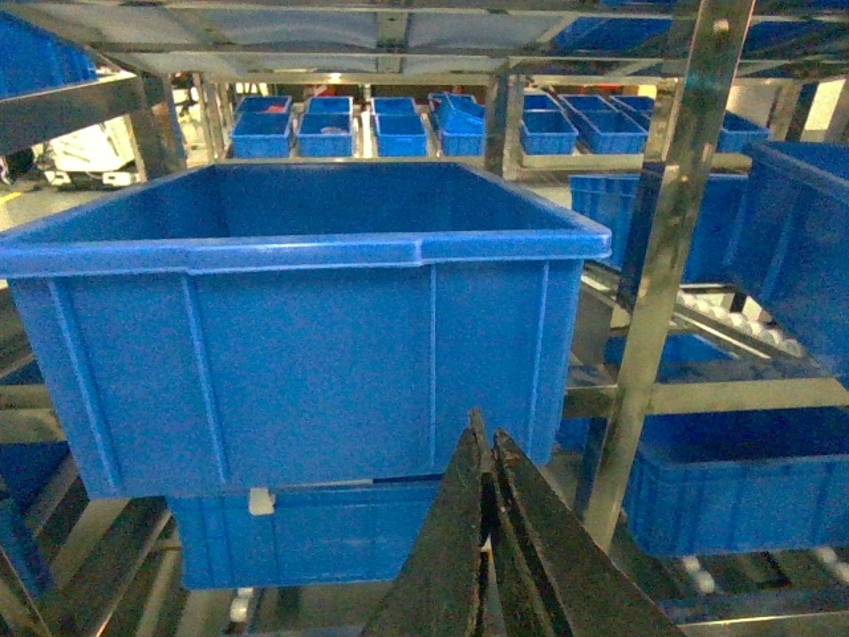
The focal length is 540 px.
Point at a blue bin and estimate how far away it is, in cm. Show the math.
Position in the image: (313, 317)
Edges: (33, 347), (576, 296)
Apparent span = √((576 - 33)² + (347 - 296)²) = 545 px
True span ≈ 31.5 cm
Distance from the camera = focal length · true span / apparent span = 540 · 31.5 / 545 = 31.2 cm
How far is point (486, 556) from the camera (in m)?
0.095
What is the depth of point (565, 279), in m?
0.324
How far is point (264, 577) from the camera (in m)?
0.774
